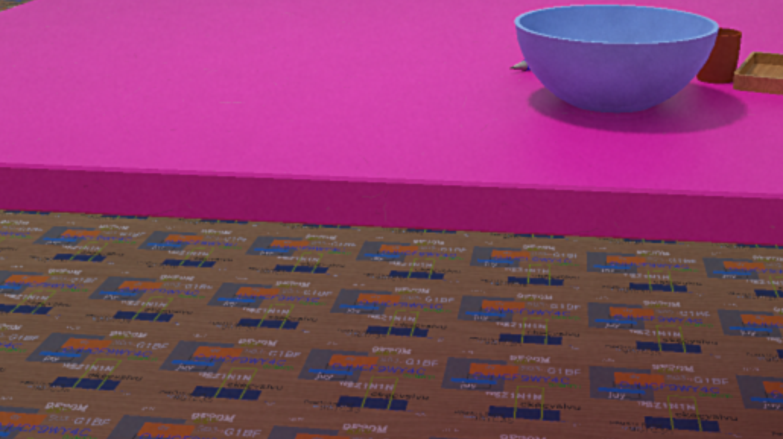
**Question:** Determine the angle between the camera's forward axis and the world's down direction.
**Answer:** 68 deg

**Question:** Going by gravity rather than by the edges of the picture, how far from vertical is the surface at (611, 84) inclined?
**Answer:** 31 deg

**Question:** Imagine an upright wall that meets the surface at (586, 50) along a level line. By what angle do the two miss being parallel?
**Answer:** 9 deg

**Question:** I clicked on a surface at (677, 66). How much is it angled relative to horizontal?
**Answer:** 69 deg

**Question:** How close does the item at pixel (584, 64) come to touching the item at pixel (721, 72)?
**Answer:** 2.6cm

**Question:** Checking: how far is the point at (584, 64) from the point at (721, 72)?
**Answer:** 16.0cm

